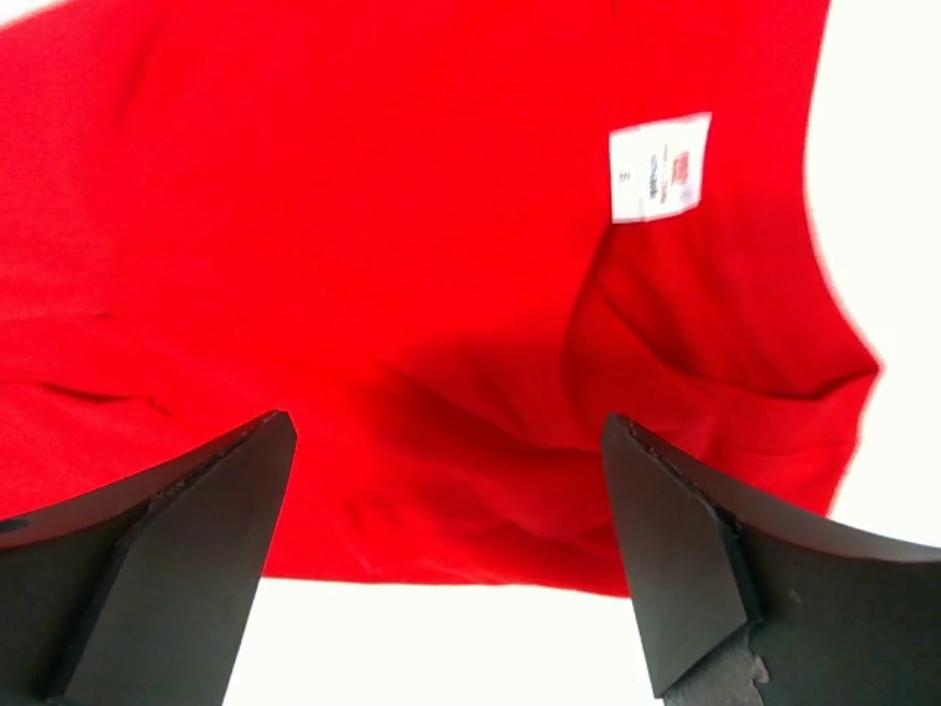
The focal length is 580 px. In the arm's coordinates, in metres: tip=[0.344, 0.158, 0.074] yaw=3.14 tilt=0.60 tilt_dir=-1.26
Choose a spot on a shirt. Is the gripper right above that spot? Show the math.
Shirt: pixel (412, 265)
Where the gripper would land: (488, 357)
Error right in the image ≈ -0.027 m
Error up in the image ≈ 0.032 m
Image right, in the arm's axes = (cos(yaw), sin(yaw)) = (cos(3.14), sin(3.14)) = (-1.000, 0.002)
Image up, in the arm's axes = (-sin(yaw), cos(yaw)) = (-0.002, -1.000)
Move = error right × image right + error up × image up = -0.027 × (-1.000, 0.002) + 0.032 × (-0.002, -1.000) = (0.027, -0.032) m
New position = tip + move = (0.344, 0.158) + (0.027, -0.032) = (0.371, 0.126) m
Length of the move = √(0.027² + (-0.032)²) = 0.042 m
Lined up (within 0.02 m)? 0.042 ≥ 0.02, so no
